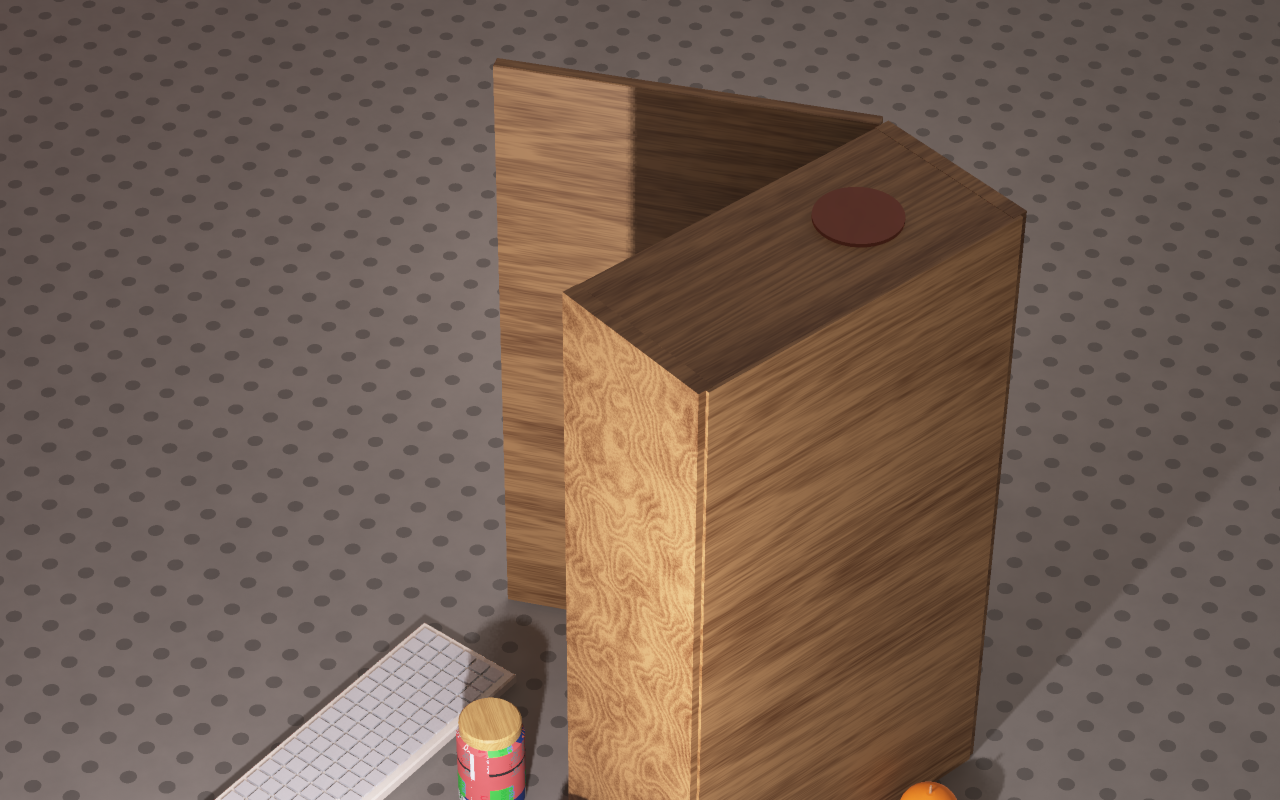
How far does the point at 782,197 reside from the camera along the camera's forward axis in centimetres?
313.0

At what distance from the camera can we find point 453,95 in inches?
176.15

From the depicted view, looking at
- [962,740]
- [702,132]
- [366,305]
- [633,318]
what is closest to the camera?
[633,318]

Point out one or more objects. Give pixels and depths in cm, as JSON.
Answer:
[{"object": "keyboard", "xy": [378, 725], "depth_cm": 359.0}]

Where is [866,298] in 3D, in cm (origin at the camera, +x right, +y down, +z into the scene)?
(20.0, -9.0, 301.9)

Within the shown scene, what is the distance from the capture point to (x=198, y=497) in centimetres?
387.9

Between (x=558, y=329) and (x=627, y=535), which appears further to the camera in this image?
(x=558, y=329)

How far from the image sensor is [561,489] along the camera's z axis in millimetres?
3625

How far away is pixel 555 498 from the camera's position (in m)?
3.636

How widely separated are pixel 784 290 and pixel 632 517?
0.837ft

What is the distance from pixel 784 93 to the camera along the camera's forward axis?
4.481 m

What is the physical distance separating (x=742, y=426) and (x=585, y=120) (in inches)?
18.01

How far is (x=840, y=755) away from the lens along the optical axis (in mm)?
3391

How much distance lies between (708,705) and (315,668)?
645 millimetres

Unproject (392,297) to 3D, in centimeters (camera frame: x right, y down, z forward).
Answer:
(-30.1, -12.5, 415.5)

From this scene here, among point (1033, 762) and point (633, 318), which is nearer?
point (633, 318)

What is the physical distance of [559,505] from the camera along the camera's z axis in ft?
11.945

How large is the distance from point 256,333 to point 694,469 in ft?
4.073
